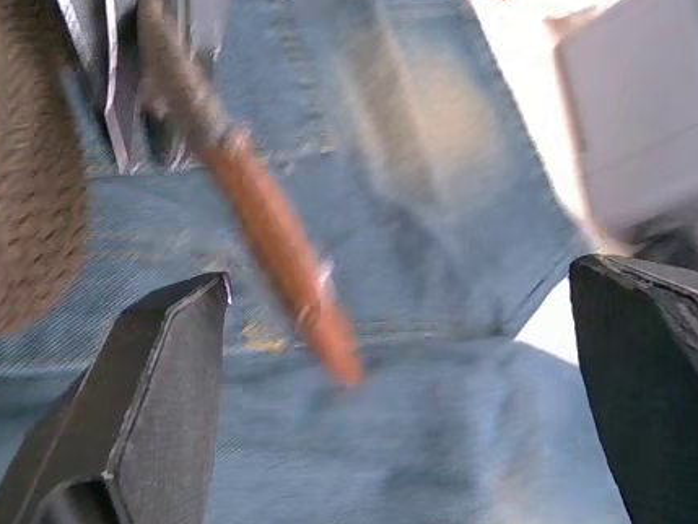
Looking at the spot at [313, 74] and the spot at [67, 111], the camera sits closer to the spot at [67, 111].
Of the spot at [161, 59] and the spot at [500, 129], the camera is closer to the spot at [161, 59].
The spot at [404, 28] sits 41.6 cm from the camera.
By my estimate, the spot at [72, 218] is 13.0 cm from the camera.
Along the camera's viewing axis, the spot at [487, 505] is 29.7 cm out.
Taking depth into account, the spot at [500, 129] and the spot at [161, 59] are 36.3 cm apart.
Measured point to point, the spot at [487, 505] and the spot at [72, 218] are 23.9 cm apart.
